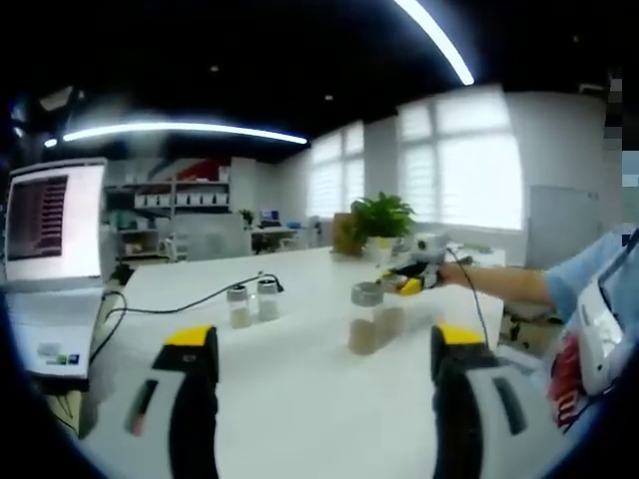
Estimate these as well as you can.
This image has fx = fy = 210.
Find the true width of the potted plant seen at x=382, y=220. Answer in inches. Tell me briefly.
Answer: 12.5 in, roughly.
Depth estimate for the potted plant seen at x=382, y=220, please. Answer in inches. Tell me briefly.
Answer: Roughly 41.1 in.
